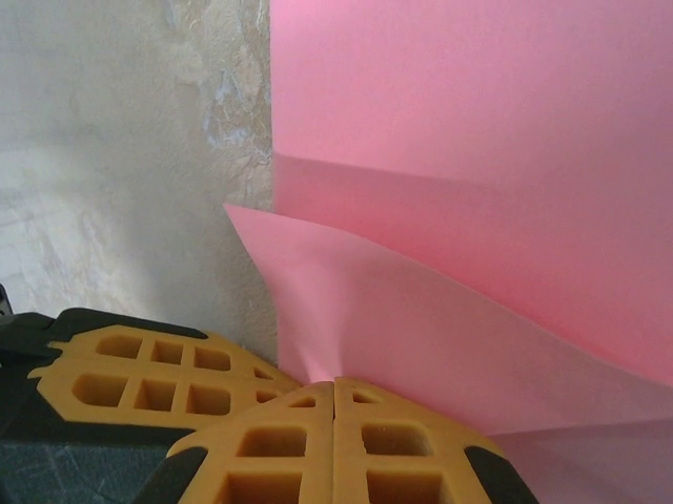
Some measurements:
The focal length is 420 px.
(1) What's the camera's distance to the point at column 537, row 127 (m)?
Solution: 0.060
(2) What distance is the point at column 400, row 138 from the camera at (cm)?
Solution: 7.5
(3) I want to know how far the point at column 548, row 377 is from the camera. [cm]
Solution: 6.6
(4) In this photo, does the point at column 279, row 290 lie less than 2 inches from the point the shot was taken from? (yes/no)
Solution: No.
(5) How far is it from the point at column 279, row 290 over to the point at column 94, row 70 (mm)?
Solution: 111
